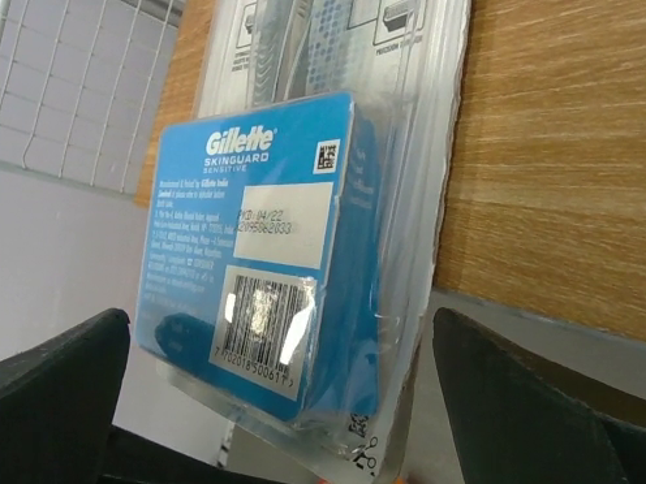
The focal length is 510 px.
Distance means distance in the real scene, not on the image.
**Question:** Can you estimate how far pixel (401, 210) is from pixel (115, 165)? Round it.
**Answer:** I get 69 centimetres.

**Question:** is pixel (466, 322) behind pixel (401, 210) depth-wise
**Answer:** yes

**Question:** Between pixel (500, 299) and pixel (115, 165), what's closest to the camera?
**Answer:** It looks like pixel (500, 299) is nearer.

**Question:** nearer the camera? pixel (218, 180) or pixel (3, 125)
**Answer:** The closer one is pixel (218, 180).

